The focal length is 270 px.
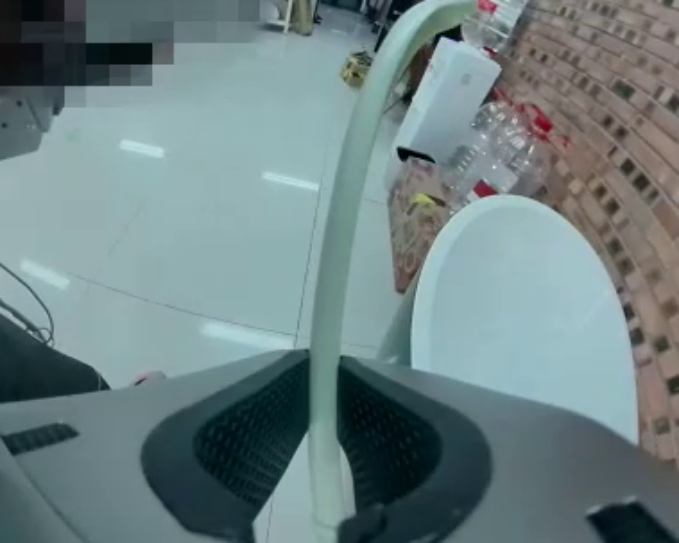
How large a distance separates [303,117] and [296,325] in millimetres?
1530

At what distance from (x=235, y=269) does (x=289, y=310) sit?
0.266 metres

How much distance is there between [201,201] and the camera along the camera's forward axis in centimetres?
114.0

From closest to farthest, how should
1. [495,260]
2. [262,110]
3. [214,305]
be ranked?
[495,260] < [214,305] < [262,110]

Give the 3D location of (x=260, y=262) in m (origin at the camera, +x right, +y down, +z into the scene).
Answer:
(-0.318, -0.031, 1.077)

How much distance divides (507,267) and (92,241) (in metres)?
1.428

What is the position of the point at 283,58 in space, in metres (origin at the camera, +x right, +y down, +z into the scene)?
(-0.608, -2.336, 2.393)

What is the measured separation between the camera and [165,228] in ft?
3.331

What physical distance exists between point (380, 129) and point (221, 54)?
1.943 m

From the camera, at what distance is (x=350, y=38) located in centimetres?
375.1

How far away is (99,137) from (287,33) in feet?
11.494

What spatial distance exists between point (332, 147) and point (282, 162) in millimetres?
399

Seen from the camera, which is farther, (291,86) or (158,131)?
(291,86)

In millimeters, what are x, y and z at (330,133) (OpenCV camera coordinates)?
(-58, -959, 1734)

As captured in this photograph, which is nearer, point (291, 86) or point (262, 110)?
point (262, 110)

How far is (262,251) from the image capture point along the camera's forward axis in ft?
3.618

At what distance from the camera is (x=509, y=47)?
104.2 centimetres

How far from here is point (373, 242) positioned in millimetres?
1308

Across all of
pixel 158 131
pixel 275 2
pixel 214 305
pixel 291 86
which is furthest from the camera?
pixel 275 2

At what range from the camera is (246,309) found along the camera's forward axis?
0.961m

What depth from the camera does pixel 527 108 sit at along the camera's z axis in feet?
2.835

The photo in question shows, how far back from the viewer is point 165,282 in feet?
2.983

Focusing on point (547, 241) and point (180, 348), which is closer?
point (547, 241)
